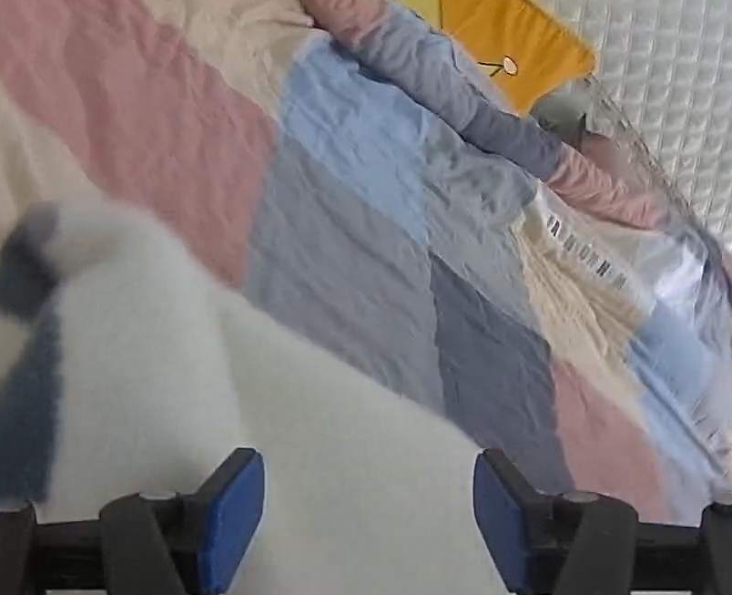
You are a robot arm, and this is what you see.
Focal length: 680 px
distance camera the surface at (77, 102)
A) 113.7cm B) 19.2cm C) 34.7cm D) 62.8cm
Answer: C) 34.7cm
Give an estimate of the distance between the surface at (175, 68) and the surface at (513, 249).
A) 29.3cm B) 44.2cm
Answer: B) 44.2cm
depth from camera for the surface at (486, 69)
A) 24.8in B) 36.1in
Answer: B) 36.1in
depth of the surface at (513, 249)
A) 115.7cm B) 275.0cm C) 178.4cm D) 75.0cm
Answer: D) 75.0cm
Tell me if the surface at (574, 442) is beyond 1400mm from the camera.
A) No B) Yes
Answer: A) No
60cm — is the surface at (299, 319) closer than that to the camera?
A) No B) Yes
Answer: B) Yes
